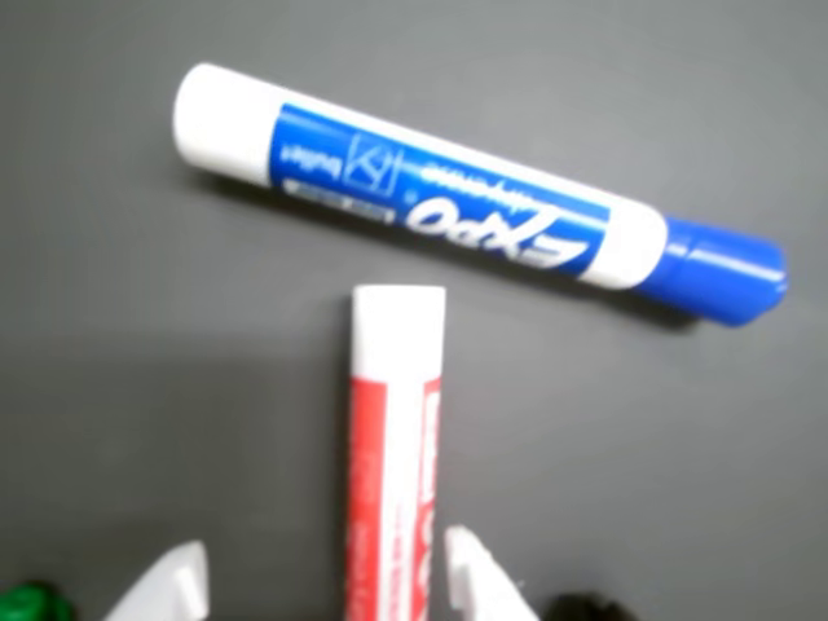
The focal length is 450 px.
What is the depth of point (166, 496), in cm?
11.1
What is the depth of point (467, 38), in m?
0.107
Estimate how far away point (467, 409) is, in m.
0.112
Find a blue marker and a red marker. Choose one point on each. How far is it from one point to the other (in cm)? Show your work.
Blue marker: at (471, 194), depth ≈ 8.6 cm
Red marker: at (392, 448), depth ≈ 8.4 cm
Gap across the image ≈ 5.0 cm
Depth gap = 8.6 − 8.4 = 0.2 cm
Distance = √(gap across the image² + depth gap²) = √(5.0² + 0.2²) = 5.0 cm
